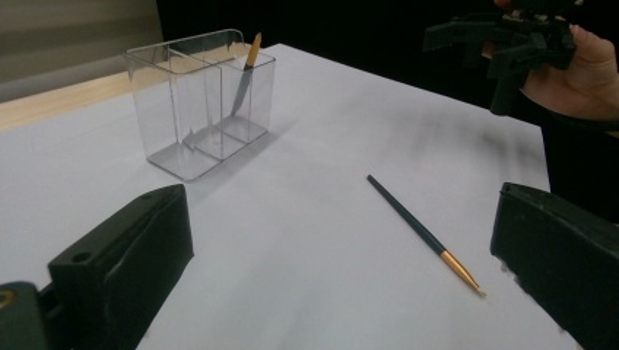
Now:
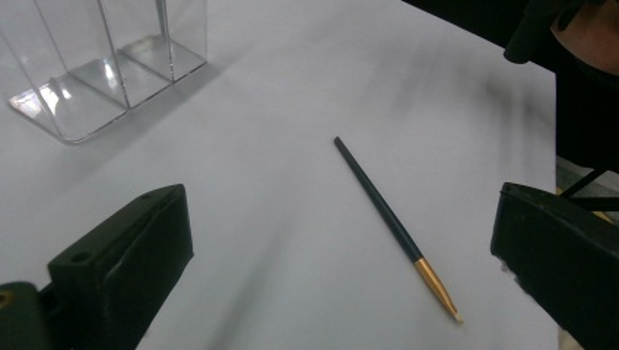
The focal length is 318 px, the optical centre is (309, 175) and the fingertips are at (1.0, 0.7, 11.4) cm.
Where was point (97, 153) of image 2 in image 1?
[204, 188]
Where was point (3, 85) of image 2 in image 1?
[145, 147]
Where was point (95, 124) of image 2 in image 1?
[202, 170]
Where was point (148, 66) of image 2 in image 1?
[230, 134]
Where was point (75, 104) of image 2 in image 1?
[190, 156]
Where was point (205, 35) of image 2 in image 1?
[268, 114]
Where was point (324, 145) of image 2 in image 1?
[360, 180]
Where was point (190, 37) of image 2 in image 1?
[258, 115]
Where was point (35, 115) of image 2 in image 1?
[164, 165]
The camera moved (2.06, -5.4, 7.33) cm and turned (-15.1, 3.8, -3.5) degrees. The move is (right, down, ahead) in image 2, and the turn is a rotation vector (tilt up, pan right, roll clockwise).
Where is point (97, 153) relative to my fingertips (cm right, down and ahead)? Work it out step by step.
In image 1: (204, 188)
Lens distortion: small
Corrected for the turn = (204, 188) rotated by (15.1, -3.8, 3.5) degrees = (179, 95)
Parallax in x = 179 - 97 = 82 px
Pixels from centre = 179 - 309 = -130 px
Depth = (focal length * move right - pixels from centre * move ahead) / parallax = (318 * 2.06 - (-130) * 7.33) / 82 = (655.08 - (-952.9)) / 82 = 1607.98 / 82 = 19.6 cm
Right of the camera ~ -13.3 cm
Down from the camera ~ -1.3 cm
From the fingertips = (right, down, depth) - fingertips = (-13.3, -1.3, 19.6) - (1.0, 0.7, 11.4) = (-14.3, -2.0, 8.2) cm
Between the fingers? no
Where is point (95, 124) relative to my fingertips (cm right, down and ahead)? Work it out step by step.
In image 1: (202, 170)
Lens distortion: small
Corrected for the turn = (202, 170) rotated by (15.1, -3.8, 3.5) degrees = (176, 75)
Parallax in x = 176 - 95 = 81 px
Pixels from centre = 176 - 309 = -133 px
Depth = (focal length * move right - pixels from centre * move ahead) / parallax = (318 * 2.06 - (-133) * 7.33) / 81 = (655.08 - (-974.89)) / 81 = 1629.97 / 81 = 20.1 cm
Right of the camera ~ -13.7 cm
Down from the camera ~ -3.2 cm
From the fingertips = (right, down, depth) - fingertips = (-13.7, -3.2, 20.1) - (1.0, 0.7, 11.4) = (-14.7, -3.9, 8.7) cm
Between the fingers? no
